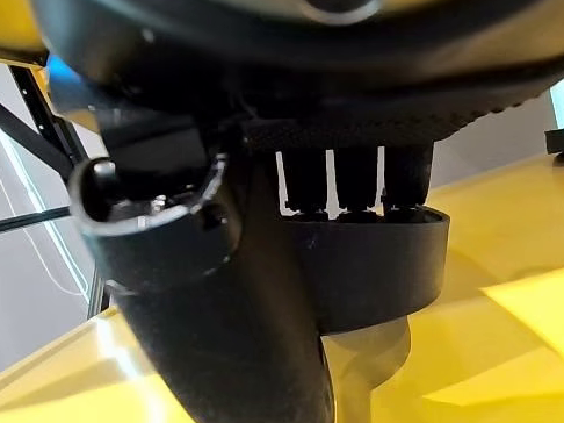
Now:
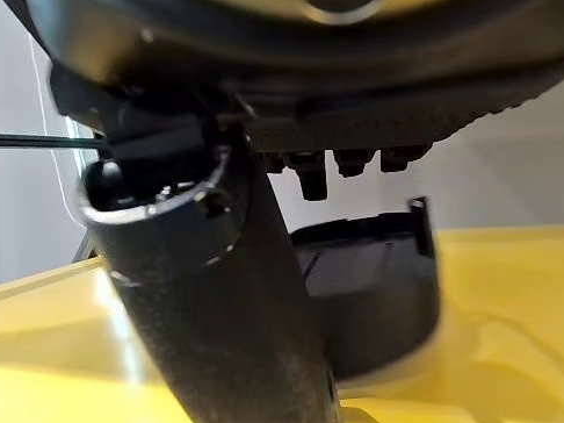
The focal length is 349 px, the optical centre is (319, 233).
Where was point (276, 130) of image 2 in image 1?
on the gripper
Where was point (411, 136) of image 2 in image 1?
on the gripper
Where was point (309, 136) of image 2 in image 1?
on the gripper
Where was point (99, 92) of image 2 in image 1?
on the gripper
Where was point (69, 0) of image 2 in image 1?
on the gripper
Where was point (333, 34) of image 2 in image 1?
on the gripper
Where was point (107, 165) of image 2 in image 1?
on the gripper
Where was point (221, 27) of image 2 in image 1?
on the gripper
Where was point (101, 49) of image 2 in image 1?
on the gripper
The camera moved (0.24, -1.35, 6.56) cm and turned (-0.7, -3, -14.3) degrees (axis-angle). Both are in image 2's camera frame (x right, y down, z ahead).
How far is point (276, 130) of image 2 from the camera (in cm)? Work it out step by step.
Same point in image 1: it moves with the camera, so can't triangulate
Estimated depth: about 6.0 cm
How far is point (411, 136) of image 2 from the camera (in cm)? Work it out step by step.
Same point in image 1: it moves with the camera, so can't triangulate
Estimated depth: about 7.0 cm
